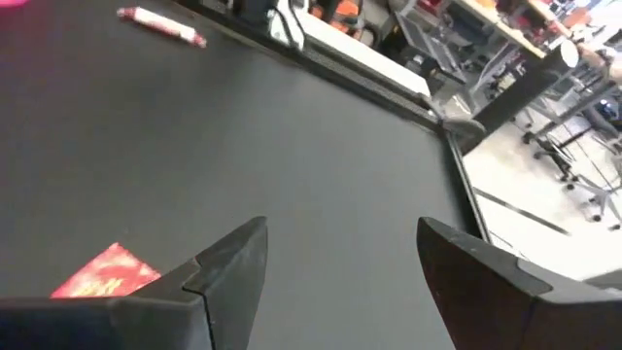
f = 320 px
How far does the camera sit from the red packet? -> 19.9 cm
Operator question: how far should I jog the arm left/right and up/down to center on the red packet? -> left by 13.8 cm; down by 7.3 cm
